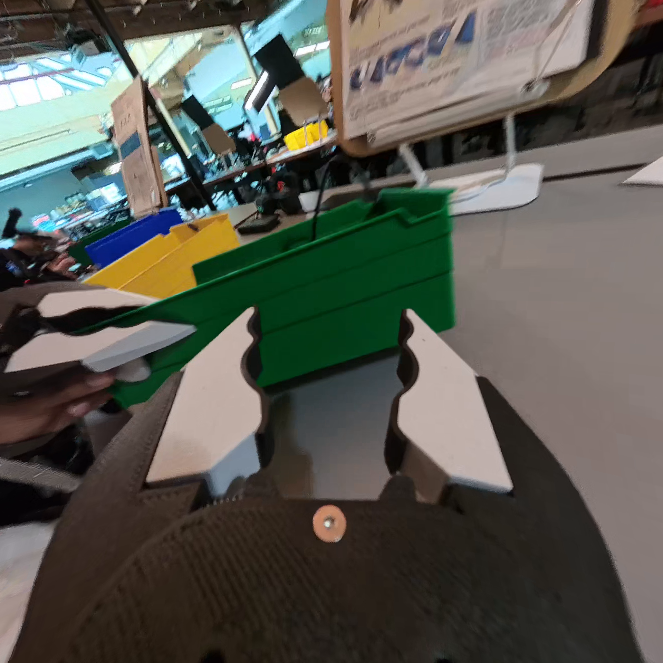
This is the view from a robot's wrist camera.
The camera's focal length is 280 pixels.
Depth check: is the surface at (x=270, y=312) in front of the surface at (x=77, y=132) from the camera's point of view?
yes

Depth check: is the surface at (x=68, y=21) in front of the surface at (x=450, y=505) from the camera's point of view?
no

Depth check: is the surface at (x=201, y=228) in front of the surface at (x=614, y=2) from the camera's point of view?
no

